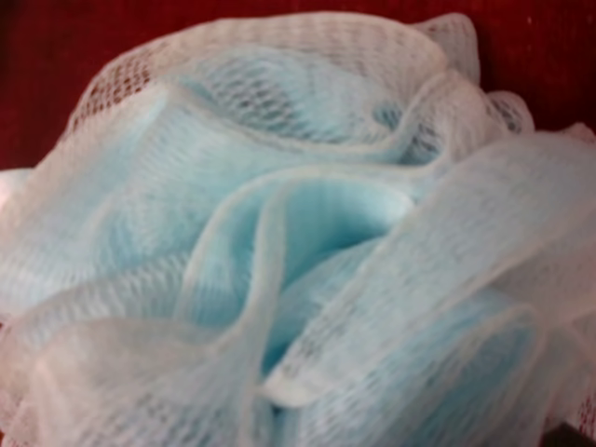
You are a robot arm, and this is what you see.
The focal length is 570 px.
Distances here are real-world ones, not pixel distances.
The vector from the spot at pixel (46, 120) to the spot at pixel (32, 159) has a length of 1 centimeter.
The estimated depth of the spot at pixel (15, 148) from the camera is 13 centimeters.
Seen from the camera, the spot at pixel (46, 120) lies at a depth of 13 centimeters.
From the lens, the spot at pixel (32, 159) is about 14 centimeters away.
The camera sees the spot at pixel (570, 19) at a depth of 12 centimeters.
